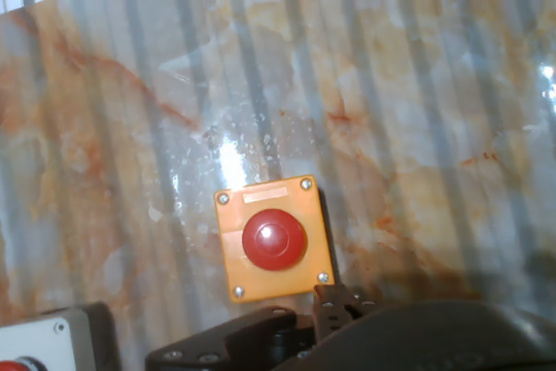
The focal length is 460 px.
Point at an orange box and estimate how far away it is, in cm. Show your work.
Position in the image: (274, 240)
Edge pixels: (263, 183), (283, 295)
Size in the image = sqrt((283 - 263)^2 + (295 - 183)^2) = 114 px
Actual size: about 7.7 cm
Distance = focal length * actual size / size in the image = 460 * 7.7 / 114 = 31.1 cm
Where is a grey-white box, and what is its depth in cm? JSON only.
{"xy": [35, 345], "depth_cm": 32.1}
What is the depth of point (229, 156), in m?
0.390
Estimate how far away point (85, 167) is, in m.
0.399
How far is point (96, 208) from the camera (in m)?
0.396
